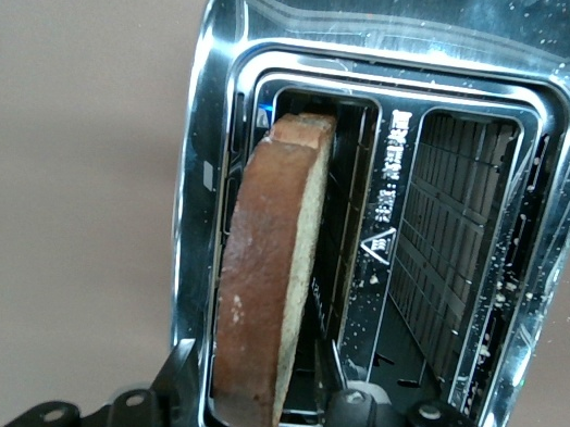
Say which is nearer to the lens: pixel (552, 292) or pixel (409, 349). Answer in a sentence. I'd say pixel (552, 292).
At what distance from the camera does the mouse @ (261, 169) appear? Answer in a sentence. I can't tell, because I don't see any mouse.
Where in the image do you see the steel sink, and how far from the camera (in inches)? I can't spot any steel sink.
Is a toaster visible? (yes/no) yes
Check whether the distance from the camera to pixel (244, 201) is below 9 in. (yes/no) yes
